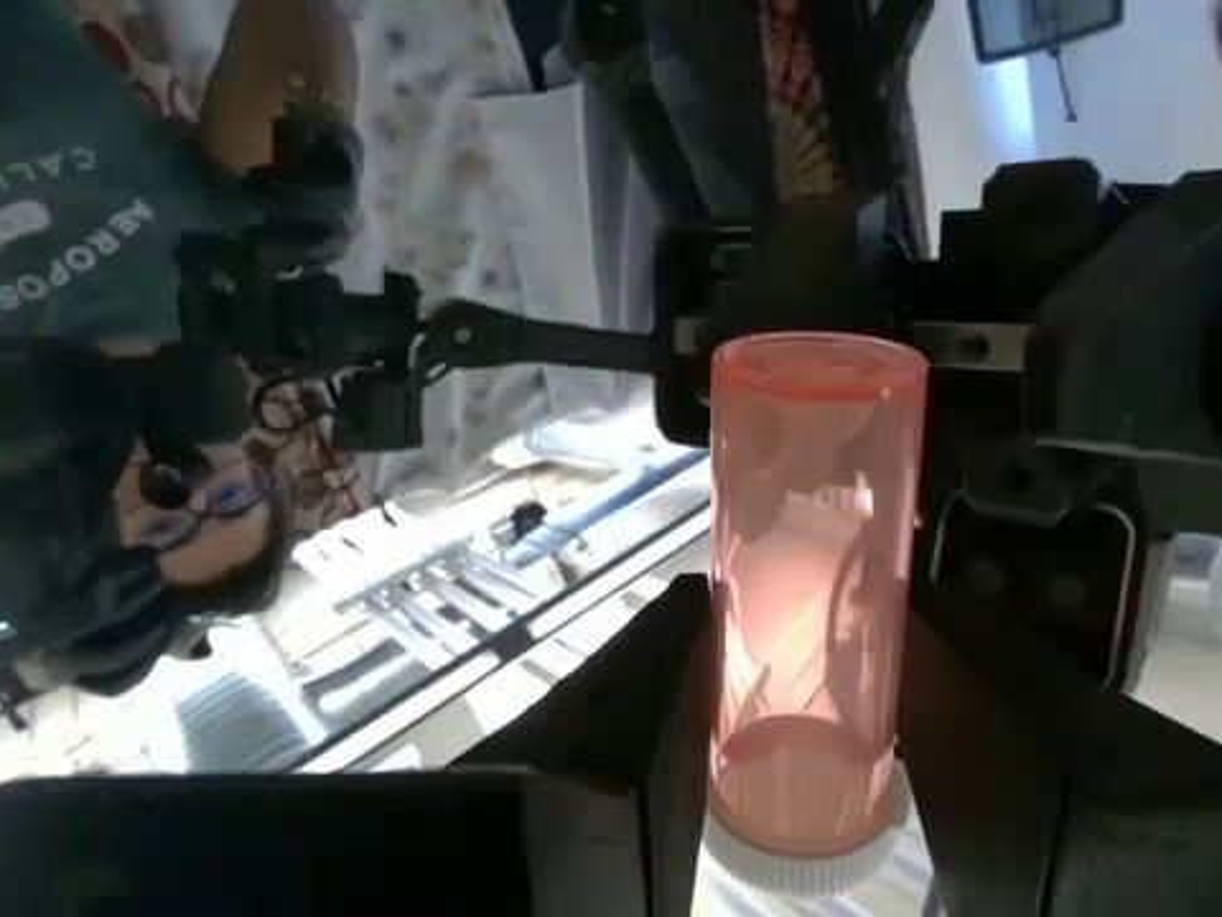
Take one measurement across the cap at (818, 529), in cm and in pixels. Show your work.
True size ≈ 6.0 cm
Endpoints: (818, 334), (818, 859)
Size in the image = 859 - 334 = 525 px
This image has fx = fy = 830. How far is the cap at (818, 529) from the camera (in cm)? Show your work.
Depth = focal length * true size / size in the image = 830 * 6.0 / 525 = 9.5 cm
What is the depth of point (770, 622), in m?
0.090
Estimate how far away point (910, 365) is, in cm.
8.8
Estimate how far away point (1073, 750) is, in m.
0.061
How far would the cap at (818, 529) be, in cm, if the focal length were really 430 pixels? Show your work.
Depth = focal length * true size / size in the image = 430 * 6.0 / 525 = 4.9 cm
